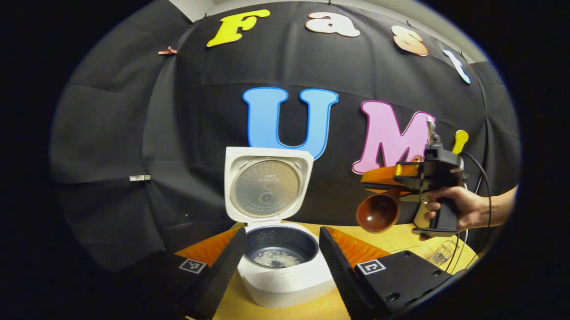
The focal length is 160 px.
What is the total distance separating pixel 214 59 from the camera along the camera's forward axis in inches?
19.56

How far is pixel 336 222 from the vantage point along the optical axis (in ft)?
2.21

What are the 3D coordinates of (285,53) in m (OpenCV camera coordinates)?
(0.003, -0.455, 0.470)

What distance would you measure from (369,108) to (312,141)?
0.25 meters

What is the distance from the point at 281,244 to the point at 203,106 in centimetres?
67.6

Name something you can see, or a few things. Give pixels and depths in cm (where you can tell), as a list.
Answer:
- open rice cooker [284,273]: 25.0 cm
- yellow bench [403,236]: 52.0 cm
- wooden spoon [378,213]

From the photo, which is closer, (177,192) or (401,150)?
(401,150)

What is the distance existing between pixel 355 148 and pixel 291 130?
9.74 inches

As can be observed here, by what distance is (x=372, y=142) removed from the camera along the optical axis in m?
0.52

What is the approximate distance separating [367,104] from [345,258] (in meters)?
0.56

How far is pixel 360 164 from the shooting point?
1.811ft

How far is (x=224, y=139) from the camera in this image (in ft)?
1.95

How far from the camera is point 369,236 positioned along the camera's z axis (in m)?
0.58

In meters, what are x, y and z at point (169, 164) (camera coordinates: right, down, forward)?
(-0.539, 0.025, 0.595)

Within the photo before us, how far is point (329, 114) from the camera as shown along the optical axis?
51.4cm

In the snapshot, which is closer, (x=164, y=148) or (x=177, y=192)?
(x=164, y=148)

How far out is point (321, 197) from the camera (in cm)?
63.2

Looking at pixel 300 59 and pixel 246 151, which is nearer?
pixel 246 151
